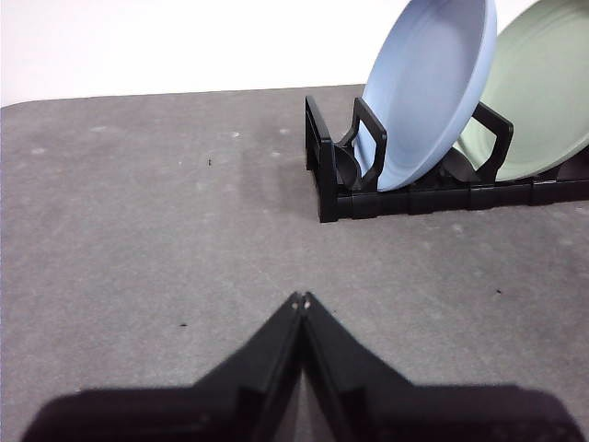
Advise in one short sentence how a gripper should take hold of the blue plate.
Pinch it gently by its exposed rim and lift it straight up out of its slot.

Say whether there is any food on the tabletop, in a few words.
No, there is no food.

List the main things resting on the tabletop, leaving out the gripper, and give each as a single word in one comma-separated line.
rack, plates

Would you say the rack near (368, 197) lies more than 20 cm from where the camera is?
Yes.

